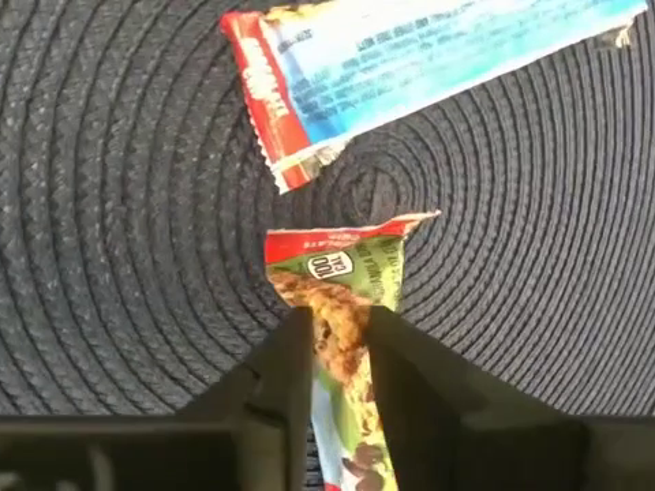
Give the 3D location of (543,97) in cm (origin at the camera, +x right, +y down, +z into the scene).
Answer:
(7.1, -4.9, 15.0)

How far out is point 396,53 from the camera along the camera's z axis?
106 mm

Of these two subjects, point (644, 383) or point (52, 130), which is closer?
point (52, 130)

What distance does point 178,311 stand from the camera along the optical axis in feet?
0.360

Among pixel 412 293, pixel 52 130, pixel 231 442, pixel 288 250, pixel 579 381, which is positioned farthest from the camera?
pixel 579 381

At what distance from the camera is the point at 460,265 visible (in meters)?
0.147

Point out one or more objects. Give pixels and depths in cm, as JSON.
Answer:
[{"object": "blue bar", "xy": [407, 62], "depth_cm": 10.7}]

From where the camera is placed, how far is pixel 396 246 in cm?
11.9

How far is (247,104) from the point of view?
0.101 m

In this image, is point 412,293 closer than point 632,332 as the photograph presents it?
Yes

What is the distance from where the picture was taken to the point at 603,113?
6.42 inches

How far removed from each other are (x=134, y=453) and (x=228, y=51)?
9.4 cm

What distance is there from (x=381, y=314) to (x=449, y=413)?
41mm

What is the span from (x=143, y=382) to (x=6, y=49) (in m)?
0.080

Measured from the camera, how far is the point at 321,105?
4.05 inches

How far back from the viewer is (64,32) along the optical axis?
8.9 cm

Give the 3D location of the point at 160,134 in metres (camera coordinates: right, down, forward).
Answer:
(-0.039, -0.026, 0.101)
